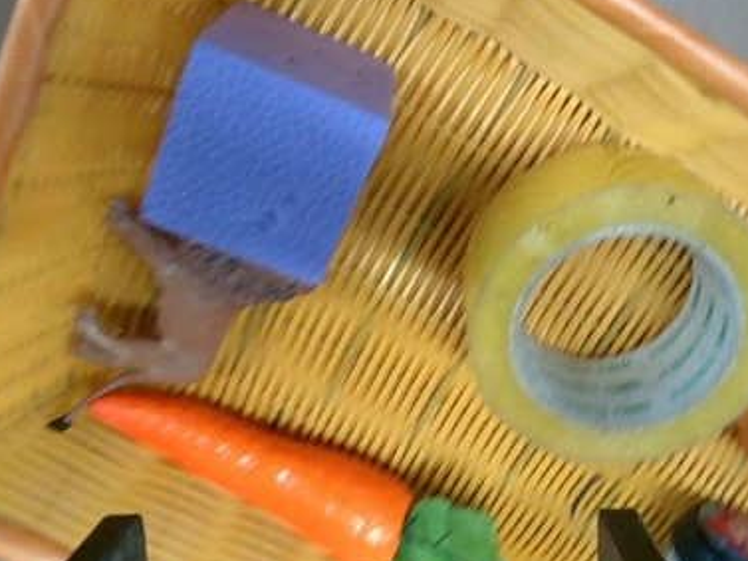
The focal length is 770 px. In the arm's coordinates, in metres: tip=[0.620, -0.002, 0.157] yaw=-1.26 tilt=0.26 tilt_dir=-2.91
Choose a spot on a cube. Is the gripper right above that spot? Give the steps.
Cube: at (268, 141)
Spot straight below the gripper: (401, 251)
Error right in the image ≈ -0.034 m
Error up in the image ≈ 0.061 m
Image right, in the arm's axes = (cos(yaw), sin(yaw)) = (cos(-1.26), sin(-1.26)) = (0.306, -0.952)
Image up, in the arm's axes = (-sin(yaw), cos(yaw)) = (0.952, 0.306)
Move = error right · image right + error up · image up = -0.034 · (0.306, -0.952) + 0.061 · (0.952, 0.306) = (0.048, 0.051) m
Target = tip + move = (0.620, -0.002) + (0.048, 0.051) = (0.668, 0.049) m
Distance to move = √(0.048² + 0.051²) = 0.070 m
Lined up (within 0.02 m)? 0.070 ≥ 0.02, so no
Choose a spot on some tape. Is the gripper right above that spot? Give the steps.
Tape: at (627, 304)
Spot straight below the gripper: (401, 251)
Error right in the image ≈ 0.093 m
Error up in the image ≈ -0.026 m
Image right, in the arm's axes = (cos(yaw), sin(yaw)) = (cos(-1.26), sin(-1.26)) = (0.306, -0.952)
Image up, in the arm's axes = (-sin(yaw), cos(yaw)) = (0.952, 0.306)
Move = error right · image right + error up · image up = 0.093 · (0.306, -0.952) + (-0.026) · (0.952, 0.306) = (0.004, -0.096) m
Target = tip + move = (0.620, -0.002) + (0.004, -0.096) = (0.624, -0.098) m
Distance to move = √(0.004² + (-0.096)²) = 0.096 m
Lined up (within 0.02 m)? 0.096 ≥ 0.02, so no
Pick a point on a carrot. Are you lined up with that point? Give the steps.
Carrot: at (258, 474)
Spot straight below the gripper: (401, 251)
Error right in the image ≈ -0.060 m
Error up in the image ≈ -0.090 m
Image right, in the arm's axes = (cos(yaw), sin(yaw)) = (cos(-1.26), sin(-1.26)) = (0.306, -0.952)
Image up, in the arm's axes = (-sin(yaw), cos(yaw)) = (0.952, 0.306)
Move = error right · image right + error up · image up = -0.060 · (0.306, -0.952) + (-0.090) · (0.952, 0.306) = (-0.104, 0.030) m
Target = tip + move = (0.620, -0.002) + (-0.104, 0.030) = (0.516, 0.028) m
Distance to move = √((-0.104)² + 0.030²) = 0.108 m
Lined up (within 0.02 m)? 0.108 ≥ 0.02, so no
